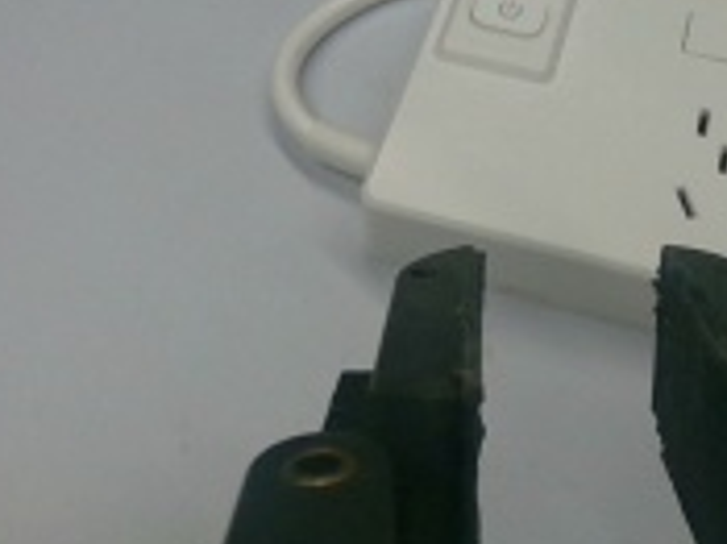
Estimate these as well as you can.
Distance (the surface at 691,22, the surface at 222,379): 143 mm
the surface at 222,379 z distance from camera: 211 mm
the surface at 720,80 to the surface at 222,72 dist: 132 mm
